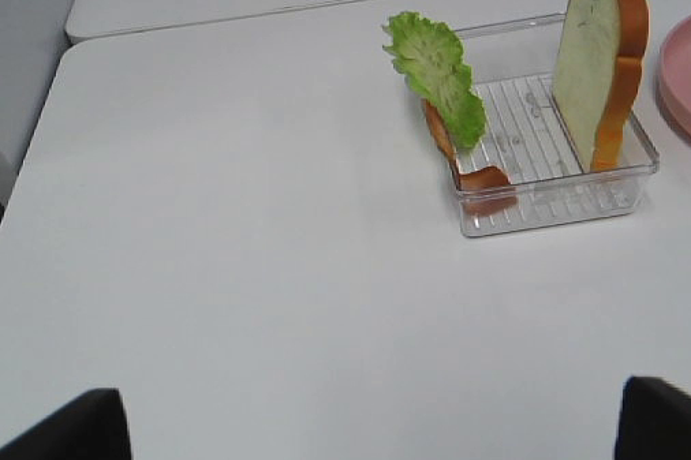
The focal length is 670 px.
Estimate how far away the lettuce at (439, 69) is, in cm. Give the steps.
True size ≈ 11.0 cm
Opposite edges: (397, 15), (484, 126)
Size in the image = √((484 - 397)² + (126 - 15)²) = 141 px
Distance from the camera = focal length · true size / size in the image = 670 · 11.0 / 141 = 52.3 cm
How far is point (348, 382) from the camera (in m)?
0.405
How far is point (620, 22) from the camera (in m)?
0.414
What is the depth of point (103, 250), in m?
0.497
